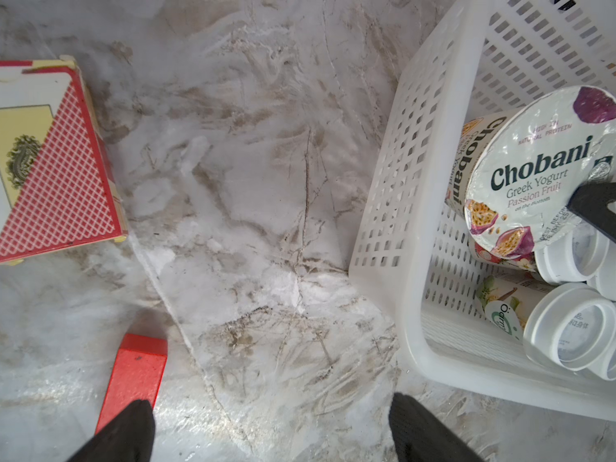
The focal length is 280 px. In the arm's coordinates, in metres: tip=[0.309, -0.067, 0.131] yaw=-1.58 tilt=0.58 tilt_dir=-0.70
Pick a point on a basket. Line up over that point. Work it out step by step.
Basket: pixel (386, 237)
Going straight down, the gripper lands at: (213, 323)
Error right in the picture ≈ 0.097 m
Error up in the picture ≈ 0.058 m
Picture right, in the arm's axes = (cos(yaw), sin(yaw)) = (cos(-1.58), sin(-1.58)) = (-0.009, -1.000)
Picture up, in the arm's axes = (-sin(yaw), cos(yaw)) = (1.000, -0.009)
Move = error right × picture right + error up × picture up = 0.097 × (-0.009, -1.000) + 0.058 × (1.000, -0.009) = (0.057, -0.098) m
Target = tip + move = (0.309, -0.067) + (0.057, -0.098) = (0.366, -0.165) m
Distance to move = √(0.057² + (-0.098)²) = 0.113 m
Lined up already (within 0.02 m)? 0.113 ≥ 0.02, so no
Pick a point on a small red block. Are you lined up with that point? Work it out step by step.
Small red block: pixel (139, 369)
Going straight down, the gripper lands at: (213, 323)
Error right in the picture ≈ -0.048 m
Error up in the picture ≈ -0.014 m
Picture right, in the arm's axes = (cos(yaw), sin(yaw)) = (cos(-1.58), sin(-1.58)) = (-0.009, -1.000)
Picture up, in the arm's axes = (-sin(yaw), cos(yaw)) = (1.000, -0.009)
Move = error right × picture right + error up × picture up = -0.048 × (-0.009, -1.000) + (-0.014) × (1.000, -0.009) = (-0.014, 0.048) m
Target = tip + move = (0.309, -0.067) + (-0.014, 0.048) = (0.295, -0.019) m
Distance to move = √((-0.014)² + 0.048²) = 0.050 m
Lined up (within 0.02 m)? 0.050 ≥ 0.02, so no
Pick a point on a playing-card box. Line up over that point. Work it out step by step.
Playing-card box: pixel (25, 161)
Going straight down, the gripper lands at: (213, 323)
Error right in the picture ≈ -0.101 m
Error up in the picture ≈ 0.096 m
Picture right, in the arm's axes = (cos(yaw), sin(yaw)) = (cos(-1.58), sin(-1.58)) = (-0.009, -1.000)
Picture up, in the arm's axes = (-sin(yaw), cos(yaw)) = (1.000, -0.009)
Move = error right × picture right + error up × picture up = -0.101 × (-0.009, -1.000) + 0.096 × (1.000, -0.009) = (0.097, 0.100) m
Target = tip + move = (0.309, -0.067) + (0.097, 0.100) = (0.406, 0.033) m
Distance to move = √(0.097² + 0.100²) = 0.139 m
Lined up already (within 0.02 m)? 0.139 ≥ 0.02, so no
